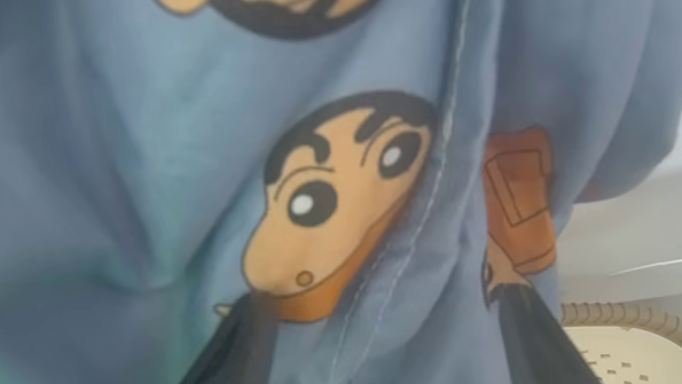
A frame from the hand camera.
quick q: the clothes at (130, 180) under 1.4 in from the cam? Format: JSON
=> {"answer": false}
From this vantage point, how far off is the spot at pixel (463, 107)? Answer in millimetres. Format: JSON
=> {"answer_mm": 86}
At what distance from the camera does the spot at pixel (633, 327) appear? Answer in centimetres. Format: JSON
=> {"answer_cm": 25.4}
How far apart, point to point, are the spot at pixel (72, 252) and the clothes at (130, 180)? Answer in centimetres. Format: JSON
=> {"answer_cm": 1.7}
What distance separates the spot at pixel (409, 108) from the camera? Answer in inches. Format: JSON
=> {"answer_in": 3.3}
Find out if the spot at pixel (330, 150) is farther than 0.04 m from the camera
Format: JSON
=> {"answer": true}
